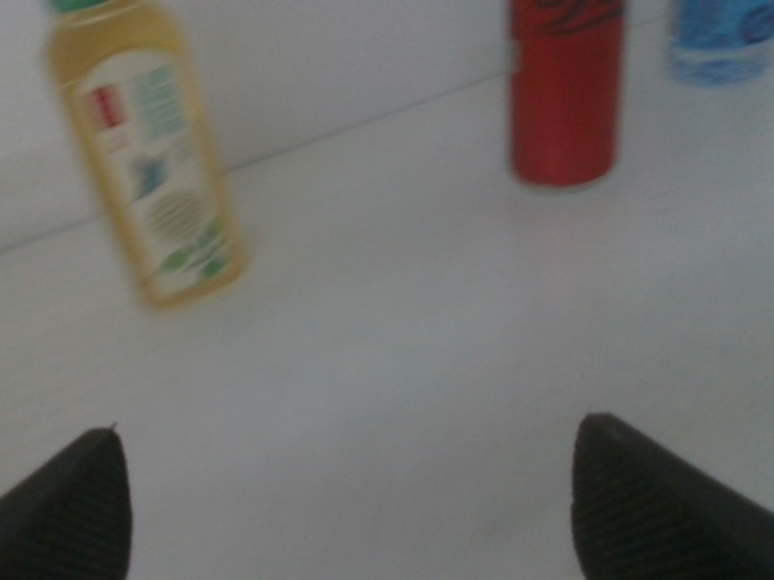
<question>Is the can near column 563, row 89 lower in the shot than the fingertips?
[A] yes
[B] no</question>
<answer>B</answer>
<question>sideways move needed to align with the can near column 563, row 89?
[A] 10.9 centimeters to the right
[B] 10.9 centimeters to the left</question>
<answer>A</answer>
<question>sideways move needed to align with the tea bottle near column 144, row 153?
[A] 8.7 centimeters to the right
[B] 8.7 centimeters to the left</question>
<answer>B</answer>
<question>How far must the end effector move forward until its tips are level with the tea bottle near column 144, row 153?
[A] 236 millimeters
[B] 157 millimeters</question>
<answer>A</answer>
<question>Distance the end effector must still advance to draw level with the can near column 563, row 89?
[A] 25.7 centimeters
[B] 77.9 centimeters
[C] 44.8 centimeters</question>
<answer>A</answer>
